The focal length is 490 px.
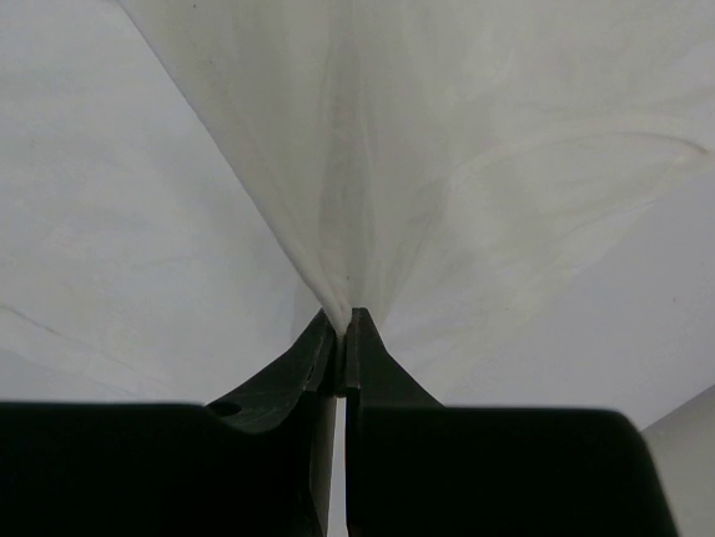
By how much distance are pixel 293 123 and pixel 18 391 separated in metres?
0.186

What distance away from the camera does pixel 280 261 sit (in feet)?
0.772

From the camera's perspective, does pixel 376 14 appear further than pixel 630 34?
No

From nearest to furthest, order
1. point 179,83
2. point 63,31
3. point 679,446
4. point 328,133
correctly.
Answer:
1. point 63,31
2. point 179,83
3. point 328,133
4. point 679,446

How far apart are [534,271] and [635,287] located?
90 millimetres

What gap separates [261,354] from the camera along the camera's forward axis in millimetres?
266

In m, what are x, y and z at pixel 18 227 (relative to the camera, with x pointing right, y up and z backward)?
(-0.135, 0.016, -0.194)

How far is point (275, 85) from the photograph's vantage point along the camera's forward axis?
19.4cm

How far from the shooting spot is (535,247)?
27.6 centimetres

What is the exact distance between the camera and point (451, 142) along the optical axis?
0.224 meters

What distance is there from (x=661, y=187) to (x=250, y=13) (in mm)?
242

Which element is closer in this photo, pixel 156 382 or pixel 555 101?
pixel 555 101

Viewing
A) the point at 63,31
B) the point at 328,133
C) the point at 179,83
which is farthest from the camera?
the point at 328,133

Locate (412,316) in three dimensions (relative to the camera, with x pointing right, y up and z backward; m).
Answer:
(0.031, -0.027, -0.280)

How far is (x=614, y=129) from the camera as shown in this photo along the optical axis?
0.243 meters

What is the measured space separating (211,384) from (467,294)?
0.496 feet

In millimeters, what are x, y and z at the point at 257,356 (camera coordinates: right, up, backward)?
(-54, -47, -266)

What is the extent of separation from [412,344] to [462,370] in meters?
0.051

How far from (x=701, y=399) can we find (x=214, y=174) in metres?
0.471

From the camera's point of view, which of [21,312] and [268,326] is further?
[268,326]

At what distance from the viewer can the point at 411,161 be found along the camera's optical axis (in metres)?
0.225

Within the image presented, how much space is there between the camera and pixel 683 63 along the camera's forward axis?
0.759 ft

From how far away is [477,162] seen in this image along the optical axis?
0.233 m
